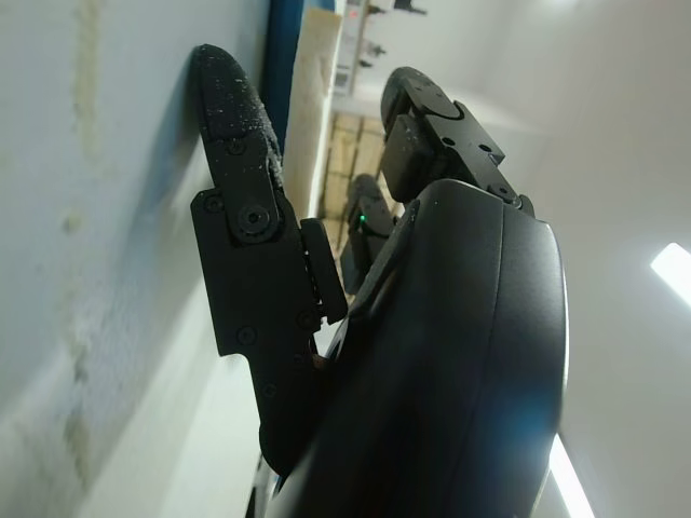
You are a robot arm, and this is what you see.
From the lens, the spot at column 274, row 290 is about 0.075 meters away.
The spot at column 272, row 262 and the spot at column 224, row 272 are 0.011 meters apart.
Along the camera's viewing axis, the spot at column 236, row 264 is 0.076 meters out.
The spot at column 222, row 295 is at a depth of 0.074 meters.
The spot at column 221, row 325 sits 0.073 meters from the camera.
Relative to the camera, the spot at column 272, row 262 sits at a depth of 0.077 meters.
